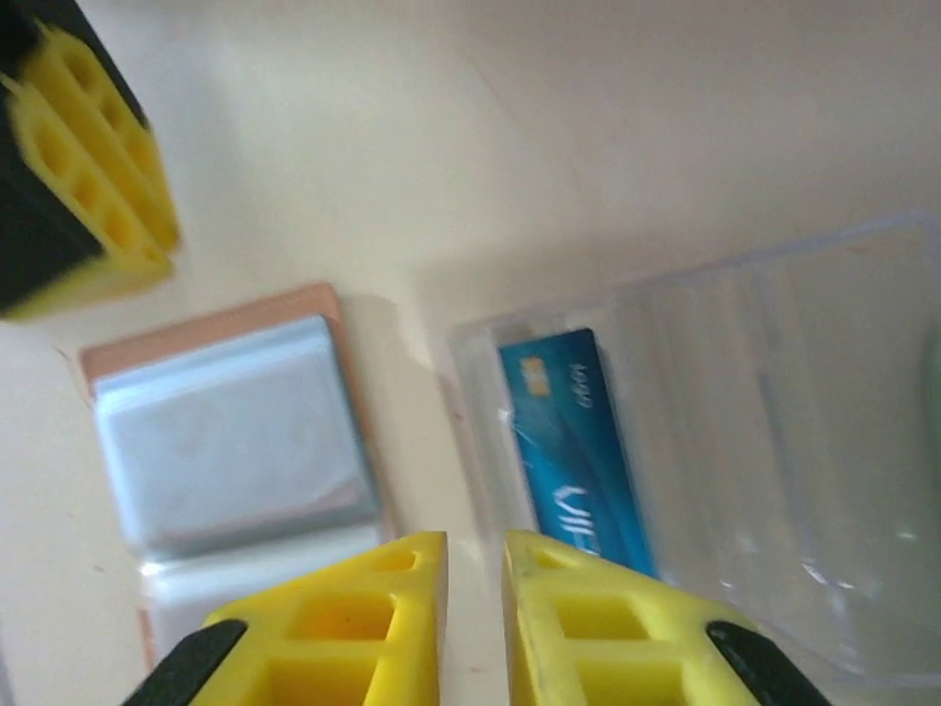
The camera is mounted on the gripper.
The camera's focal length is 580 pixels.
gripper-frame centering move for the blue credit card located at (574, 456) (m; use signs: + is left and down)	-0.027, 0.025
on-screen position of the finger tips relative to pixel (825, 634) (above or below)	above
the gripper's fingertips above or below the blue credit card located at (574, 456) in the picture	below
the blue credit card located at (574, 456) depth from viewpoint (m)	0.159
